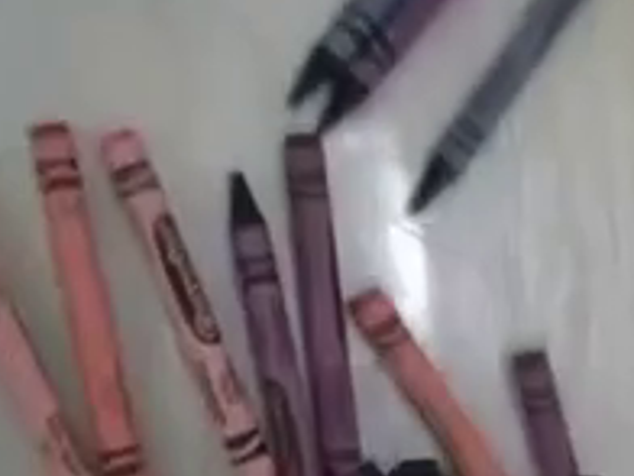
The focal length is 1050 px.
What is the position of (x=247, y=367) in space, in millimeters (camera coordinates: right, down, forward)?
(-16, 31, 251)

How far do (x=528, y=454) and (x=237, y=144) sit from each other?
0.347 feet

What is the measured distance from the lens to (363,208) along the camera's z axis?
263 mm

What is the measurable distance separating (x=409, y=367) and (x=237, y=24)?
9.3 centimetres

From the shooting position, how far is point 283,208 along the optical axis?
0.26 m

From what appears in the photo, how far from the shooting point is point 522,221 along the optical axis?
268mm

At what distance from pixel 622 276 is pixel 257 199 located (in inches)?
3.79

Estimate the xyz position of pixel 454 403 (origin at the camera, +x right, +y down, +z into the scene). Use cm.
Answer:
(3.4, 4.1, 25.6)

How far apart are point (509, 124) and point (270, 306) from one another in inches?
3.02

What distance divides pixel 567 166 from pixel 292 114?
72mm

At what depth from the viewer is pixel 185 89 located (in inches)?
10.25

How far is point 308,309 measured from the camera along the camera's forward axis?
0.25 meters

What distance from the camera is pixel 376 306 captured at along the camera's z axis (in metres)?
0.26

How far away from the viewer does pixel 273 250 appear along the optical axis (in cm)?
25.9

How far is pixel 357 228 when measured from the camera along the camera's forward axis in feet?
0.86

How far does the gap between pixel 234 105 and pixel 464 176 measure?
2.33 inches

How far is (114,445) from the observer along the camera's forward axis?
241 millimetres

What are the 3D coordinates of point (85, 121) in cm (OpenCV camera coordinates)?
(-5.3, -2.7, 25.7)
